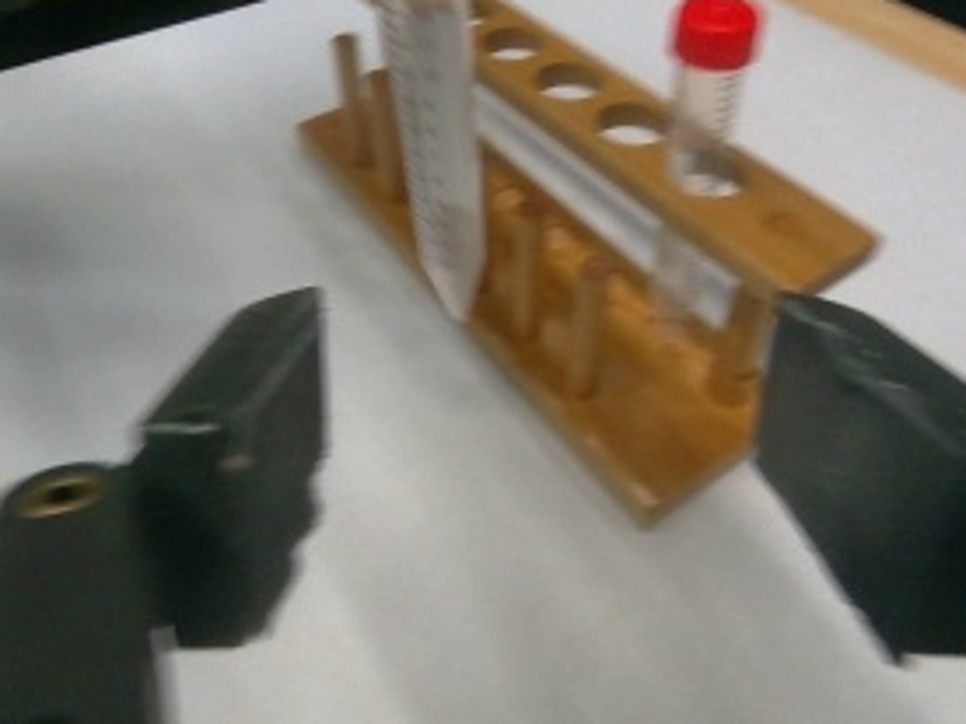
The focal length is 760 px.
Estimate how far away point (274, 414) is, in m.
0.078
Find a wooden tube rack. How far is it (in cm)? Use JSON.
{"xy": [645, 393], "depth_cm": 24.9}
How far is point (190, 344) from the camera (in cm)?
28.8
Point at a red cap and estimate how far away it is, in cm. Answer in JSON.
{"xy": [719, 15], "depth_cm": 18.1}
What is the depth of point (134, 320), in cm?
29.7
